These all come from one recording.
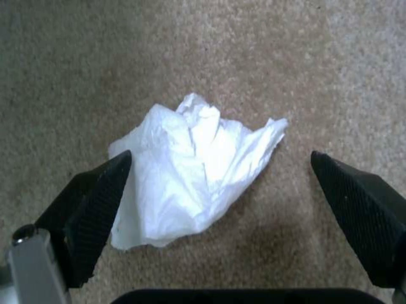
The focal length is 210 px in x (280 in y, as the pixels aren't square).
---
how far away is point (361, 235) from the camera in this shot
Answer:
0.083 meters.
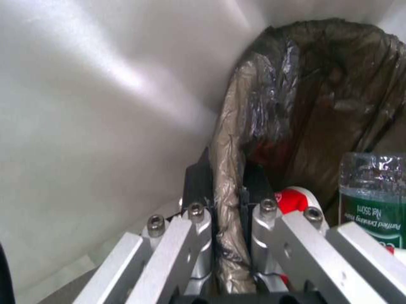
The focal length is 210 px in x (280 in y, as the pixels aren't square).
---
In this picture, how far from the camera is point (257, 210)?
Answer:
0.097 meters.
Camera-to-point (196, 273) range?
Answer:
0.096 meters.
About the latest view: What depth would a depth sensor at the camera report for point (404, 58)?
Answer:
0.163 meters.
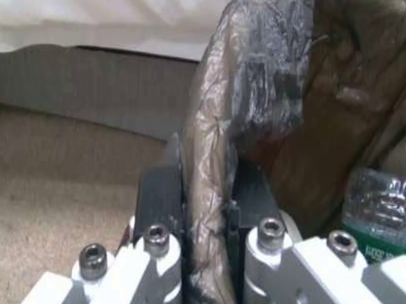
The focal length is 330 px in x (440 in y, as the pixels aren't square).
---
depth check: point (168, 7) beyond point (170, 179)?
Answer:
Yes.
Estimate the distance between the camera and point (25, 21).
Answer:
0.434 meters.
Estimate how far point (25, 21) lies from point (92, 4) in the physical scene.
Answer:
0.103 meters.
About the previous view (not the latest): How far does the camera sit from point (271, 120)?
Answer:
0.136 meters.
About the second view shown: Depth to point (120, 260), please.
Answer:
0.075 meters.
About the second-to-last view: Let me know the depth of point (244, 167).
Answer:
0.118 meters.
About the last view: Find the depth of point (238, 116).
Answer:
0.124 meters.
